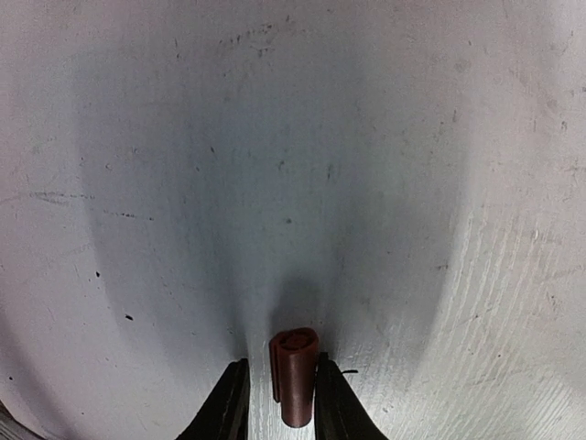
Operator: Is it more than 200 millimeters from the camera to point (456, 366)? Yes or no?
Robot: no
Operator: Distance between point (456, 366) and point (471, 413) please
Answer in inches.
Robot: 1.4 inches
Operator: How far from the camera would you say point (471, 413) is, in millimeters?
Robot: 95 millimeters
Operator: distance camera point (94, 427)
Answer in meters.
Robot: 0.145 meters
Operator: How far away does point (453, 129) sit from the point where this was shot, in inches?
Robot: 2.5 inches
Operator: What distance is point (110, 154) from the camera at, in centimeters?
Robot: 7.9 centimeters
